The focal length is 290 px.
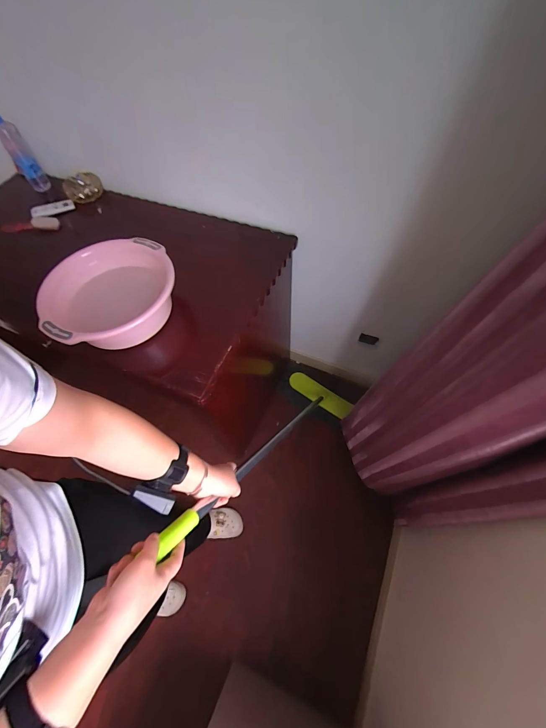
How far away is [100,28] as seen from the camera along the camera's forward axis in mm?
515

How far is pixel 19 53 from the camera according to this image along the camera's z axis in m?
0.686

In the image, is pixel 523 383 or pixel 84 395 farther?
pixel 523 383

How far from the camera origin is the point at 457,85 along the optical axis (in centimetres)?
41.3

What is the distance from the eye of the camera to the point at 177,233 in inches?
40.84

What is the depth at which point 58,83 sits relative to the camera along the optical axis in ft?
2.357

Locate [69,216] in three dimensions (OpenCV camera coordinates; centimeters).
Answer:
(-81.1, -58.7, 115.1)

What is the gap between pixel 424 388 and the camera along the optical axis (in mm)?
675

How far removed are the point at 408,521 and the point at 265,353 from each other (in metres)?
0.901

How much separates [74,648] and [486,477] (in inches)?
28.54

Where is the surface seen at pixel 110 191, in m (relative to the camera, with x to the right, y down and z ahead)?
(-0.578, -0.614, 1.032)

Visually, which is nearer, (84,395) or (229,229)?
(84,395)

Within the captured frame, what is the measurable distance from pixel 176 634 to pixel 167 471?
3.270 feet

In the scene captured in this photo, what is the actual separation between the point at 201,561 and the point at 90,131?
56.77 inches

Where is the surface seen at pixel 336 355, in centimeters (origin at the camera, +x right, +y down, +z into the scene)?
(29.0, -4.2, 135.9)

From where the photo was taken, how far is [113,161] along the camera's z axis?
907mm

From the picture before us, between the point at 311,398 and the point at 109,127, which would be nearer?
the point at 109,127

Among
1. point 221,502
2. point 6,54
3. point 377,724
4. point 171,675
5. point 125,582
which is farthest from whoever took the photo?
point 171,675

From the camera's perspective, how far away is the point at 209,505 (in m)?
0.519

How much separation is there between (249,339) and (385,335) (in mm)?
627

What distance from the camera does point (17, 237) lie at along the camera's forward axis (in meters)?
0.995

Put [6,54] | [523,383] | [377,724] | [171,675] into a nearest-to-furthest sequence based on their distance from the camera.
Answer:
[523,383]
[6,54]
[377,724]
[171,675]

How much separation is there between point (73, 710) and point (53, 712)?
17 millimetres
